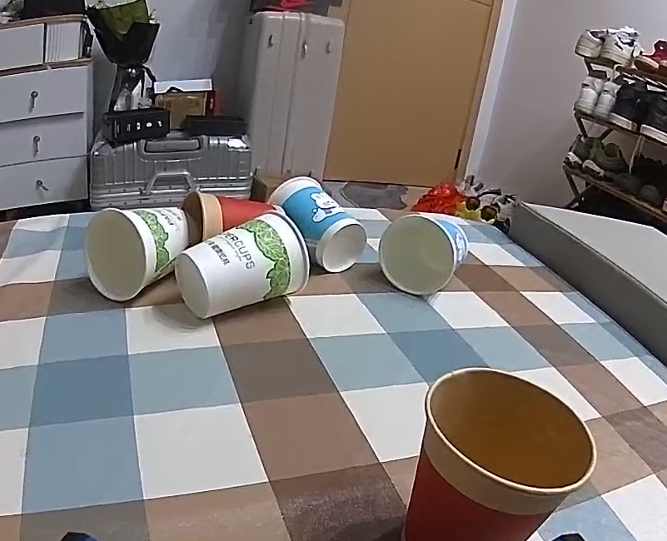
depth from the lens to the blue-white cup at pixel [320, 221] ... 0.451 m
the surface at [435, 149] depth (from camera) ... 2.456 m
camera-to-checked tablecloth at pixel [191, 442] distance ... 0.251 m
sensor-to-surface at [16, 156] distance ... 1.393 m
